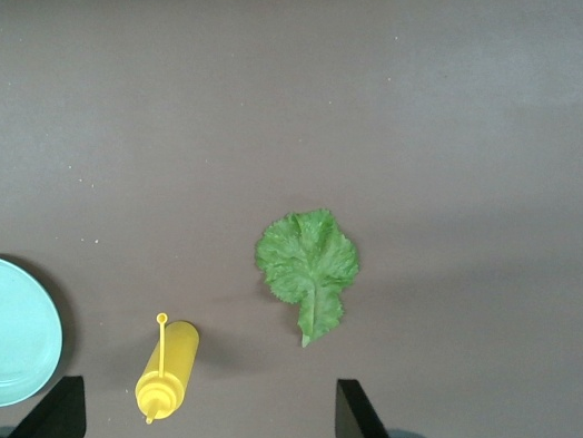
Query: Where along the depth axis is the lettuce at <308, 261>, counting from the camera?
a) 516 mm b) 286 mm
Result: a)
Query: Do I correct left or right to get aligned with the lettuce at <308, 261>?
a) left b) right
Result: b)
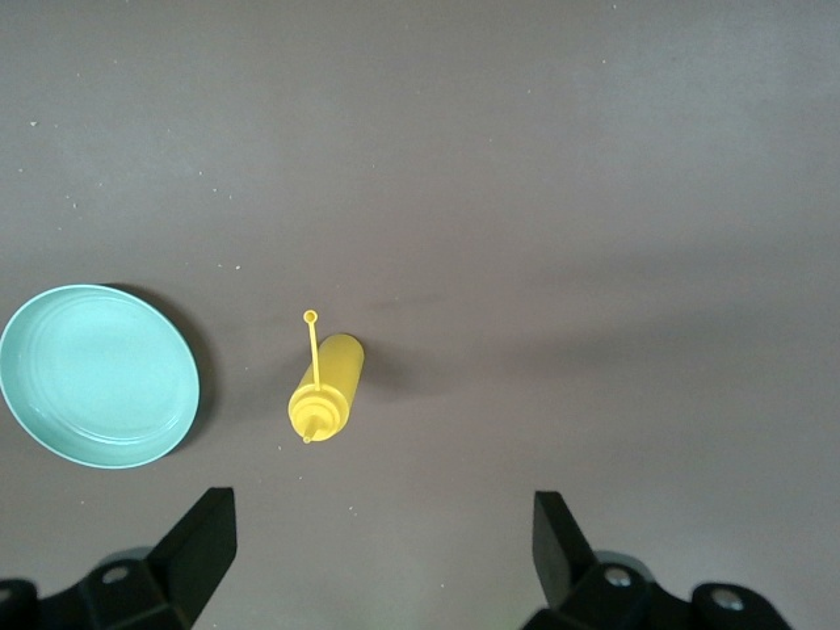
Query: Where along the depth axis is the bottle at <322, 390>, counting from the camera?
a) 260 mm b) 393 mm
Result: b)
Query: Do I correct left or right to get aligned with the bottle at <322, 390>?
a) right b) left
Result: b)
